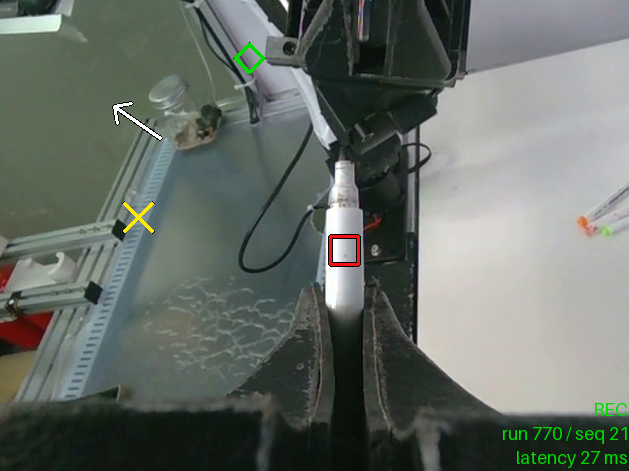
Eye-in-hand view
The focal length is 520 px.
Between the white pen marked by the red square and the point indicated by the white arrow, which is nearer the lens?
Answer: The white pen marked by the red square
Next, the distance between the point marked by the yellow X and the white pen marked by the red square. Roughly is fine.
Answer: 34 in
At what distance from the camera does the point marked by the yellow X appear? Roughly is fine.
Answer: 36 in
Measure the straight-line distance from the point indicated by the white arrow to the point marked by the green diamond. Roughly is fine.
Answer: 26 in
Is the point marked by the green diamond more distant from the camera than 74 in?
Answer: No
